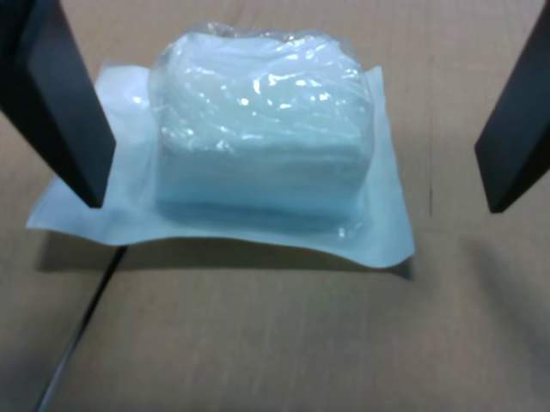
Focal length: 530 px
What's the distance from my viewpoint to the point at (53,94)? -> 0.092 m.
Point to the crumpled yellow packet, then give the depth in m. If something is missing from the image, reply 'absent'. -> absent
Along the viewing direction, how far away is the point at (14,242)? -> 0.124 m.
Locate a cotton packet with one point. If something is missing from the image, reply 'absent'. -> (257,137)
